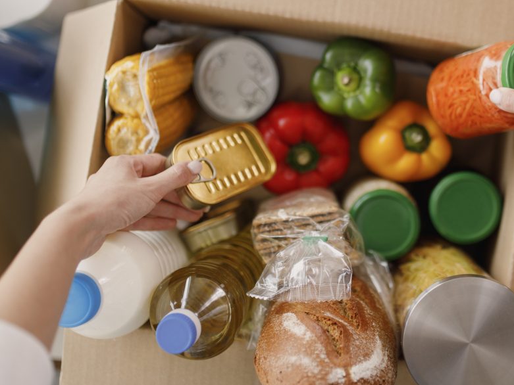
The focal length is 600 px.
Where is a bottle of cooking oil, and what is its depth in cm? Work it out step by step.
Location: (205, 298)
Edges: (167, 350), (251, 234)
Apparent size = sqrt((251 - 167)**2 + (350 - 234)**2) = 143 px
Actual size ~ 12.2 cm
Depth = focal length * actual size / apparent size = 600 * 12.2 / 143 = 51.2 cm
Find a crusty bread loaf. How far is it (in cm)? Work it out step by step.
Location: (328, 347)
Edges: (255, 356), (393, 341)
Apparent size = sqrt((393 - 255)**2 + (356 - 341)**2) = 139 px
Actual size ~ 10.9 cm
Depth = focal length * actual size / apparent size = 600 * 10.9 / 139 = 47.1 cm
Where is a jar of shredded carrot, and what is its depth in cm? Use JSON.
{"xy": [486, 76], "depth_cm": 52.2}
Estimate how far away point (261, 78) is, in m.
0.689
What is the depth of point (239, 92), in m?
0.683
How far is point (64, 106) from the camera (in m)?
0.620
